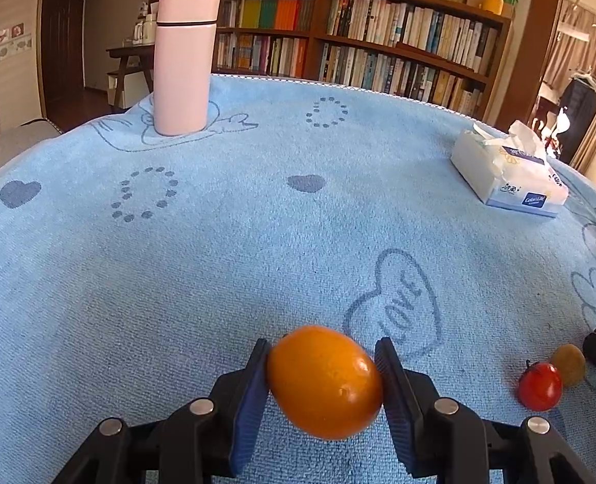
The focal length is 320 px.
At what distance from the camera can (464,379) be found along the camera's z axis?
0.136 meters

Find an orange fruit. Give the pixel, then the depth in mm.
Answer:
(324, 382), 90 mm

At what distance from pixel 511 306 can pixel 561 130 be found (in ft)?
10.059

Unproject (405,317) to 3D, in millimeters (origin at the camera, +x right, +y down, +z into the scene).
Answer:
(59, 42, 165)

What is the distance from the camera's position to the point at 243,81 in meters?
0.393

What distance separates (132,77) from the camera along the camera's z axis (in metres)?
2.336

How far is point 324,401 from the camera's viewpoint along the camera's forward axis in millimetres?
88

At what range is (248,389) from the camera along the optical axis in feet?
0.264

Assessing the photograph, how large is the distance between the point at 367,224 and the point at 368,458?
6.03 inches

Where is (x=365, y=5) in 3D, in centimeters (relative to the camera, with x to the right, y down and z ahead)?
(26.3, -103.8, 107.4)

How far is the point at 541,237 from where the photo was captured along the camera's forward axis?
0.240 meters

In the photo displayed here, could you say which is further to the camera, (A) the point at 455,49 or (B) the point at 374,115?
(A) the point at 455,49

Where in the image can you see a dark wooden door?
(62, 30)

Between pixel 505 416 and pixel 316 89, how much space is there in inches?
16.44

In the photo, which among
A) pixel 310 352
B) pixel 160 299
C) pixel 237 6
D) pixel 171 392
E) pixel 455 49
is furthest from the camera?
pixel 237 6

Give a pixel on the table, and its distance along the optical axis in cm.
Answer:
[224,245], 18.7 cm

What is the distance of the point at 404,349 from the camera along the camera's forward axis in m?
0.149

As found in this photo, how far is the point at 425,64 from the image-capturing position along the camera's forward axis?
1.060m

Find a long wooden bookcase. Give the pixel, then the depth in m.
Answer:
[368, 45], 1.136 m

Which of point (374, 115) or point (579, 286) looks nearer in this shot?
point (579, 286)

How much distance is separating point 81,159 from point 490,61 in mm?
1267
